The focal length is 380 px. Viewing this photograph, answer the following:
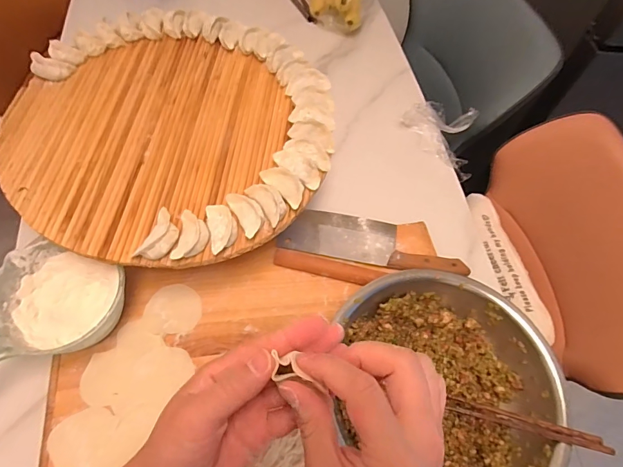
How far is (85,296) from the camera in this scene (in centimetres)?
51.6

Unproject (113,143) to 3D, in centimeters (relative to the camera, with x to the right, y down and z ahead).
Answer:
(-27.6, -12.5, 53.1)

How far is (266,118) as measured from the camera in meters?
0.581

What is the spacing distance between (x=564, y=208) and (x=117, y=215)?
727 mm

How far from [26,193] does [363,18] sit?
2.597ft

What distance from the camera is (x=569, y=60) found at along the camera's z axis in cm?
85.4

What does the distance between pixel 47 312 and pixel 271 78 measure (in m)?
0.475

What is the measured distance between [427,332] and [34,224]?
532 millimetres

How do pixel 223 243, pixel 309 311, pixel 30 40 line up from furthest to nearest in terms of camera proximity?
pixel 30 40 > pixel 309 311 > pixel 223 243

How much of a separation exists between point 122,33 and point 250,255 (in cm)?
41.5

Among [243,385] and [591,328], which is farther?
[591,328]

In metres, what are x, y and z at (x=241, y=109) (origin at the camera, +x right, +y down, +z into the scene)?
(-0.107, -0.187, 0.587)

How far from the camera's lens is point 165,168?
1.707 feet

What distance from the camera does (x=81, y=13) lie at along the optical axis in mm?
908

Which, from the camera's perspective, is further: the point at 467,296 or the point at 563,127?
the point at 563,127

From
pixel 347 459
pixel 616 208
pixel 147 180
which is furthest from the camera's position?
pixel 616 208

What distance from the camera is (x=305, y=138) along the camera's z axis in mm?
535

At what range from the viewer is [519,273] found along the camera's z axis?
2.387ft

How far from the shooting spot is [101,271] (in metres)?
0.519

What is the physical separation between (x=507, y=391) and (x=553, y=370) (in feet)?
0.209

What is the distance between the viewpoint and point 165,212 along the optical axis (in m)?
0.467

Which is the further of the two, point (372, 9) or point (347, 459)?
point (372, 9)

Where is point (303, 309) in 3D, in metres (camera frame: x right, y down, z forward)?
(-0.013, 0.114, 0.561)
